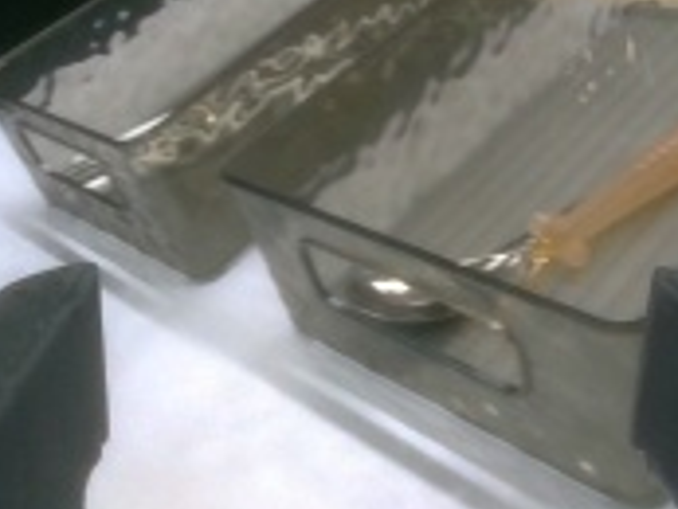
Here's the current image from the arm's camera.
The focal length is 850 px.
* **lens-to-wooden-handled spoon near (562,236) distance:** 0.31 m
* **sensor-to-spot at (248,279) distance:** 0.36 m
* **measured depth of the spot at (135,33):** 0.47 m
